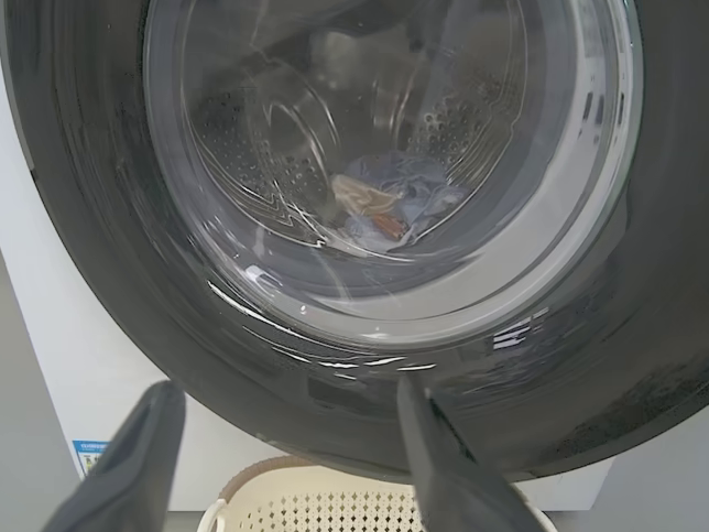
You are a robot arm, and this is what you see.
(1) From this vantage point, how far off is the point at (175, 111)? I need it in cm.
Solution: 38.6 cm.
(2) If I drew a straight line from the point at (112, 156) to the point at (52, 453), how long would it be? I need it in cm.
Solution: 49.9 cm.
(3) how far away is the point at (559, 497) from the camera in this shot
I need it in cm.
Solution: 61.6 cm.
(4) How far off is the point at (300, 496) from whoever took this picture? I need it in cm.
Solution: 53.4 cm.
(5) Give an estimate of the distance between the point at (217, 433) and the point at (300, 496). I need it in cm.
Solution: 10.6 cm.
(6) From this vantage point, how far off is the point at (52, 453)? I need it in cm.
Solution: 66.9 cm.
